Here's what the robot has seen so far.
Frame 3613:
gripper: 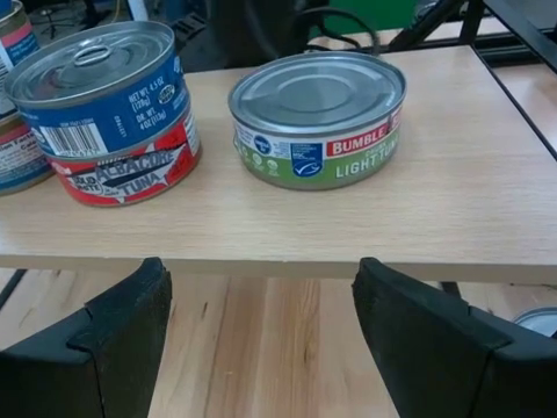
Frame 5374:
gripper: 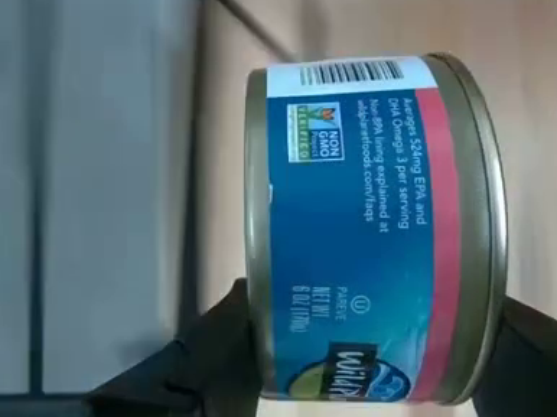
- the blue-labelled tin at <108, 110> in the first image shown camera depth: 16.0 centimetres
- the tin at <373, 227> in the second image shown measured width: 4.4 centimetres
